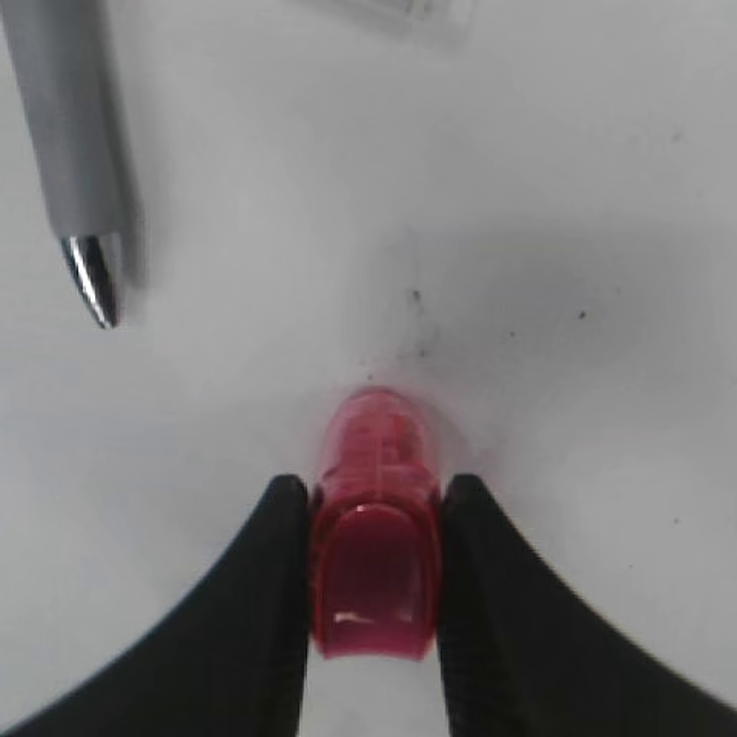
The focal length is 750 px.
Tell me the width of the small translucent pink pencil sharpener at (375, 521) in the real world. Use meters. roughly 0.017 meters
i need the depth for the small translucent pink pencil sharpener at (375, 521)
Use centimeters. roughly 10.2 centimeters
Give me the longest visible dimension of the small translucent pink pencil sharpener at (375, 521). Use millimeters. roughly 43 millimeters
